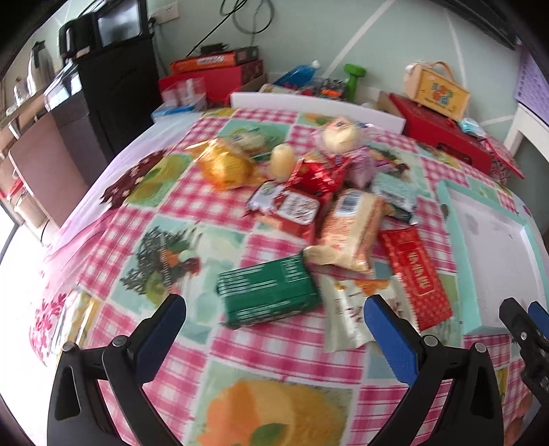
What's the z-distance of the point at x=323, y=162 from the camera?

Approx. 210mm

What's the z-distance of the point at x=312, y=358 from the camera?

Approx. 145mm

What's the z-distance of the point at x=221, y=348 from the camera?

Approx. 150mm

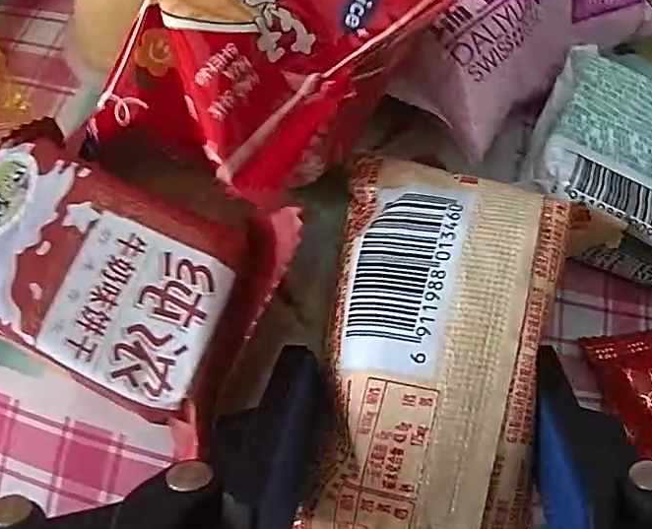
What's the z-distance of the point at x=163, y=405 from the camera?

Approx. 108mm

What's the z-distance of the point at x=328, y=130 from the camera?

Approx. 117mm

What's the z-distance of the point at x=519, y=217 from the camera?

Approx. 112mm

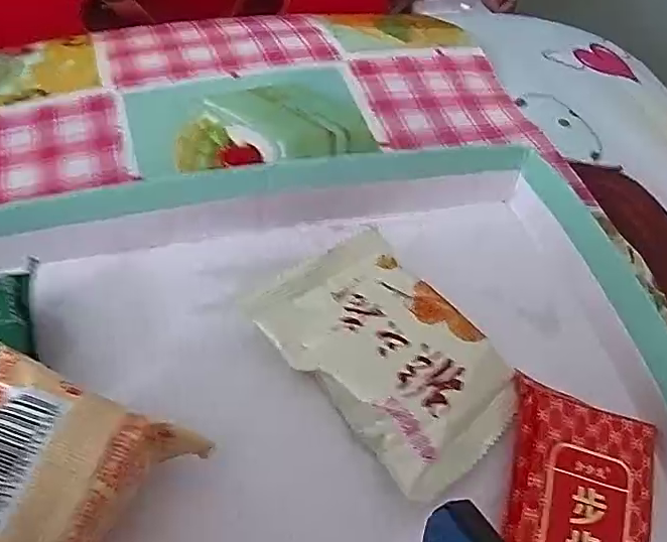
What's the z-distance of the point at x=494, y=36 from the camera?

Approx. 400mm

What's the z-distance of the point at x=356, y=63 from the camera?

Approx. 332mm

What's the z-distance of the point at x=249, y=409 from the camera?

Approx. 195mm

